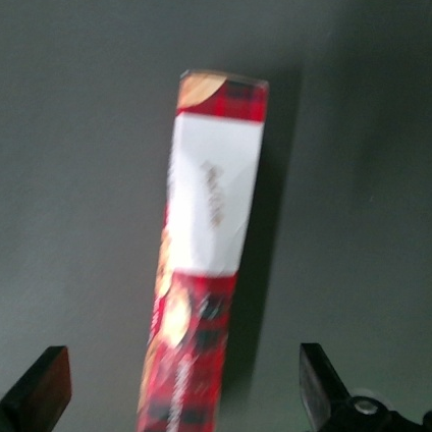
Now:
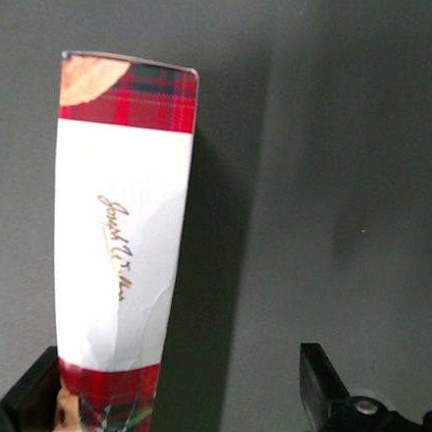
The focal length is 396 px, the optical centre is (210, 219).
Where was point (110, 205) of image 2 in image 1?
[209, 170]
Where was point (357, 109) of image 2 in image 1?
[367, 106]
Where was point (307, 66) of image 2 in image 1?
[331, 73]
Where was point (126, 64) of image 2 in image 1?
[223, 79]
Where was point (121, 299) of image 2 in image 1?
[217, 226]
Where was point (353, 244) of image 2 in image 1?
[361, 208]
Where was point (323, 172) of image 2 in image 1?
[341, 153]
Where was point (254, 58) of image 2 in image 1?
[292, 67]
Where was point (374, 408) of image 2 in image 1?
on the gripper
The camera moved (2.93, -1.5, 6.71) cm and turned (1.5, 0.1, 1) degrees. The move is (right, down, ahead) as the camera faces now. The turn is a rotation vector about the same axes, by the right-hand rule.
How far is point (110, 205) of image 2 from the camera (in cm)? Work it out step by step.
In image 1: (209, 170)
Lens distortion: small
Without the rotation = (209, 170) rotated by (-1.5, -0.1, -1) degrees = (208, 181)
Shift in x = 208 − 110 = 98 px
Pixels from centre = 208 − 210 = -2 px
Depth = (focal length × move right − pixels from centre × move ahead) / shift = (396 × 2.93 − (-2) × 6.71) / 98 = (1160.28 − (-13.42)) / 98 = 1173.7 / 98 = 12.0 cm
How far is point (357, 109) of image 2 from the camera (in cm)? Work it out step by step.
In image 1: (367, 106)
Lens distortion: small
Without the rotation = (367, 106) rotated by (-1.5, -0.1, -1) degrees = (363, 115)
Shift in x = 363 − 357 = 6 px, too small to triangulate
Estimated depth ≈ 19.5 cm
